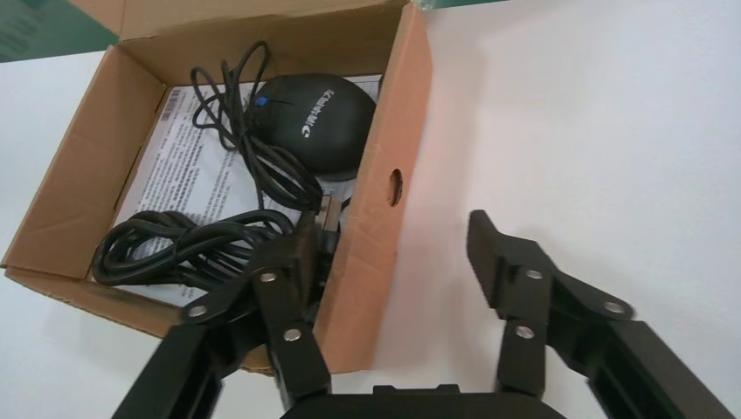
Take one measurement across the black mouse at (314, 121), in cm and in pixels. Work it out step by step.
Actual size ≈ 5.0 cm
Edges: (293, 154), (343, 78)
Size in pixels = √((343 - 293)² + (154 - 78)²) = 91 px
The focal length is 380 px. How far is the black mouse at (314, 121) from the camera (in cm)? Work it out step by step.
Depth = focal length × actual size / size in pixels = 380 × 5.0 / 91 = 20.9 cm
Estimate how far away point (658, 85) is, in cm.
17.9
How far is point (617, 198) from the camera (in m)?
0.172
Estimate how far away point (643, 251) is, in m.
0.163
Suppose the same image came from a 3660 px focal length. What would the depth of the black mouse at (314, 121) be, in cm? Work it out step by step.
Depth = focal length × actual size / size in pixels = 3660 × 5.0 / 91 = 201.1 cm
